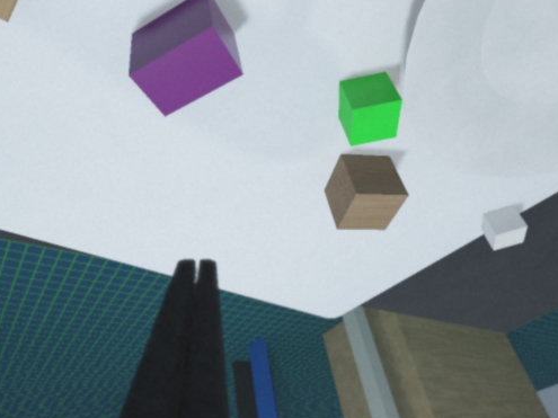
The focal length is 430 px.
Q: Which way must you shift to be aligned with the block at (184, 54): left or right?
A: For alignment with the block at (184, 54), the direction of travel is left.
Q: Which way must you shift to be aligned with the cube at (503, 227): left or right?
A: For alignment with the cube at (503, 227), the direction of travel is right.
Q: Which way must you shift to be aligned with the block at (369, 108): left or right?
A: For alignment with the block at (369, 108), the direction of travel is right.
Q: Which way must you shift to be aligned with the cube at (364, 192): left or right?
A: For alignment with the cube at (364, 192), the direction of travel is right.
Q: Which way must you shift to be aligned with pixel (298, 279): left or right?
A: For alignment with pixel (298, 279), the direction of travel is right.
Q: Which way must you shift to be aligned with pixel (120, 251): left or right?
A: For alignment with pixel (120, 251), the direction of travel is left.
